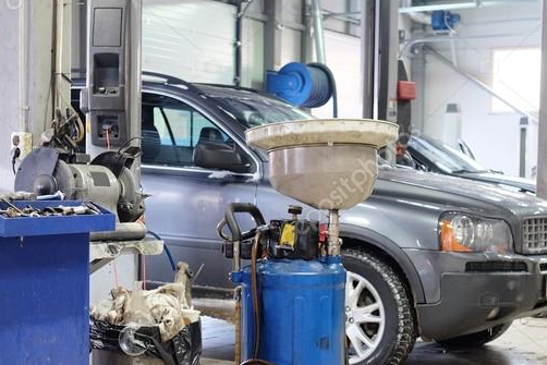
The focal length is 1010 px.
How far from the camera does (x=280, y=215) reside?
229 inches

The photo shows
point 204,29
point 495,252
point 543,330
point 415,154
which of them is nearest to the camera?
point 495,252

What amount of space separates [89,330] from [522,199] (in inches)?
129

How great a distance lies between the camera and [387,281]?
5.56m

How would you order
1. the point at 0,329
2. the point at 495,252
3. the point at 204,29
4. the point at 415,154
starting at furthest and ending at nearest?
the point at 204,29 → the point at 415,154 → the point at 495,252 → the point at 0,329

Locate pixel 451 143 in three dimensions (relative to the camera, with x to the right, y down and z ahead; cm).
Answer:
(275, -60, 1566)

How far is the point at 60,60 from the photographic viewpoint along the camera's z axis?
4377 millimetres

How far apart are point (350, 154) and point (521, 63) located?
18.0 meters

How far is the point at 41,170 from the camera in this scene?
378cm

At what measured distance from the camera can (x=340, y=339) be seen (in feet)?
13.0

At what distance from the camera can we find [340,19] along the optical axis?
19.1 meters

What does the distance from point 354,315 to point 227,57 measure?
1072 cm

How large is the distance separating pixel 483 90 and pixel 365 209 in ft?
53.9

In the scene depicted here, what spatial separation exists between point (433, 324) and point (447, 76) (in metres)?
16.9

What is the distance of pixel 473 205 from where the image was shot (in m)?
5.67

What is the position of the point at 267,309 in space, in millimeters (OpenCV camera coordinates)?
(-23, 494, 3914)

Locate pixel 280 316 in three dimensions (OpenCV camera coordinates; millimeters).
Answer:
(27, 517, 3888)

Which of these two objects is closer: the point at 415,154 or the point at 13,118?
the point at 13,118

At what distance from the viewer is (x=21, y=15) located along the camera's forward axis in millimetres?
4264

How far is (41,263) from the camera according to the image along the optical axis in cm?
333

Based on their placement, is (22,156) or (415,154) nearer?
(22,156)

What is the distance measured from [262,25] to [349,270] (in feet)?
38.3

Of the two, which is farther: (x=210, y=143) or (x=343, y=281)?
(x=210, y=143)
